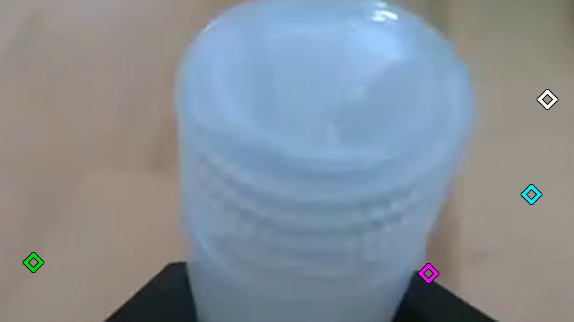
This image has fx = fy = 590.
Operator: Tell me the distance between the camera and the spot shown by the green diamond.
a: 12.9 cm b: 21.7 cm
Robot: a
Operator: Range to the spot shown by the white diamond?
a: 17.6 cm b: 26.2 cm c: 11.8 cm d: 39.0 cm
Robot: a
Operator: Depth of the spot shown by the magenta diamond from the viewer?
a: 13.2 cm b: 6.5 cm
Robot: a
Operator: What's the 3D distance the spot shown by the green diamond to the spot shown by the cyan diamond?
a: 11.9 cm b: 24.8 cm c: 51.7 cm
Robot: a
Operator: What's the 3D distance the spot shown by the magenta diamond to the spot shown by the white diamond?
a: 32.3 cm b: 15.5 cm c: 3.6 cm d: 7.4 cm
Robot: d
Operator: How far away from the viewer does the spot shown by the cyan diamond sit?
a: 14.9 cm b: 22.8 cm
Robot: a
